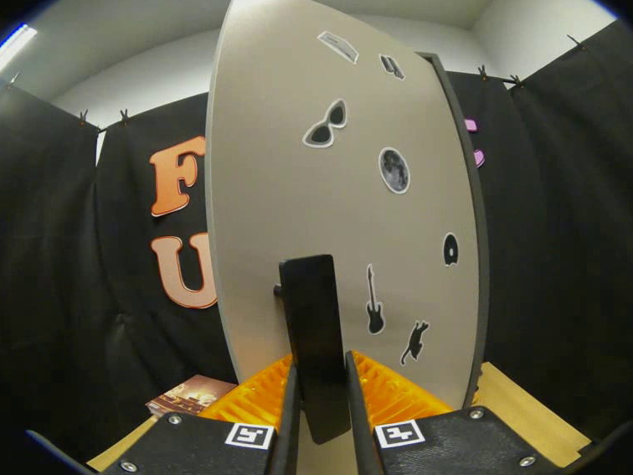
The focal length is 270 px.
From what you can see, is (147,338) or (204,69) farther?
(204,69)

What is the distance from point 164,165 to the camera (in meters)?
0.896

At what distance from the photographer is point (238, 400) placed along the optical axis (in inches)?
3.56

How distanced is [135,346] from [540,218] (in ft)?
5.551

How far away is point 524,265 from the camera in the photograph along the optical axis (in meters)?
0.813

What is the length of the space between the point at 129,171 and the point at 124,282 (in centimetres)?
51.5

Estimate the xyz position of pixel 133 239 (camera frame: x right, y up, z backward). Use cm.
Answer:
(-70.6, -0.6, -89.0)

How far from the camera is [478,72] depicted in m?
0.944

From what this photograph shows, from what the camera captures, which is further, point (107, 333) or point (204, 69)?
point (204, 69)

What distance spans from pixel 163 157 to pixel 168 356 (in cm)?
87.9

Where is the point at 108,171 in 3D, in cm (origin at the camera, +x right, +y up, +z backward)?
(-90.7, 33.0, -90.5)

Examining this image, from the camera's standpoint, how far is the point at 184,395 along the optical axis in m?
0.590

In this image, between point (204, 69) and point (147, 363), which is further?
point (204, 69)

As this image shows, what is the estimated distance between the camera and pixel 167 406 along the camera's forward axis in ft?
1.695

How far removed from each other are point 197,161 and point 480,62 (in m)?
1.478

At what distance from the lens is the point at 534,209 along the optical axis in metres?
0.810

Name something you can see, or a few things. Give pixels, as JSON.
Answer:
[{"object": "door handle", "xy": [313, 338]}]

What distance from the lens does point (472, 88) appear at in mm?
862
